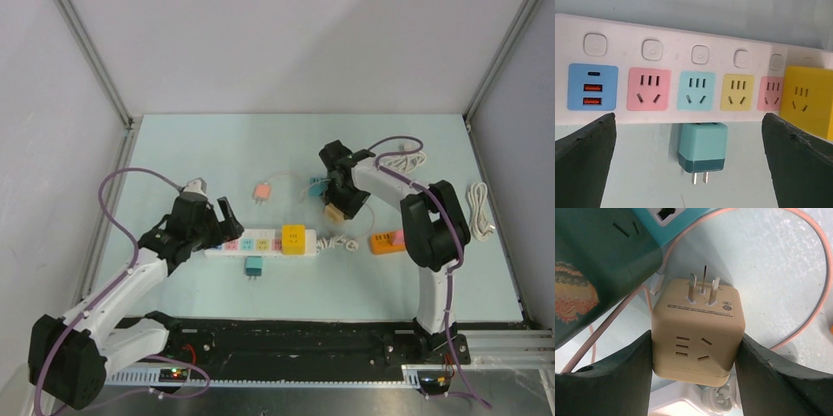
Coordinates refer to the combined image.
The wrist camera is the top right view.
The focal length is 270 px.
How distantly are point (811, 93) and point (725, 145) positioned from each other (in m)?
0.091

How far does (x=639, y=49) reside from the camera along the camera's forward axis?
19.9 centimetres

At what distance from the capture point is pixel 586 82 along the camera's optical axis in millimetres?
188

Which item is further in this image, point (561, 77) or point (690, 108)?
point (690, 108)

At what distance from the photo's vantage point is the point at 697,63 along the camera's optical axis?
223 mm

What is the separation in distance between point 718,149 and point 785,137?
145mm

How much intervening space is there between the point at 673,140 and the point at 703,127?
0.121 ft

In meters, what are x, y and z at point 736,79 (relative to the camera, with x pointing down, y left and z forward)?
(-0.023, -0.038, 0.242)

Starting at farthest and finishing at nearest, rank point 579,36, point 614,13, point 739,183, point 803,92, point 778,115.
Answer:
point 739,183, point 778,115, point 803,92, point 614,13, point 579,36

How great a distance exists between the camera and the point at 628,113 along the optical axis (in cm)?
20.6

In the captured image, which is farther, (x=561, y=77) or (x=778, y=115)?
(x=778, y=115)

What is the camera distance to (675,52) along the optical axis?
0.212 meters

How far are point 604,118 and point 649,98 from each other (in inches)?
3.11

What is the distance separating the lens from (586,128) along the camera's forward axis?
118mm

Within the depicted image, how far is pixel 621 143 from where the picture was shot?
0.241 m

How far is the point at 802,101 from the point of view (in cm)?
24.6

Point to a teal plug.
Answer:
(702, 147)

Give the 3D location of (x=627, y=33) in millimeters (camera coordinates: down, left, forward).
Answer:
(-52, 49, 193)
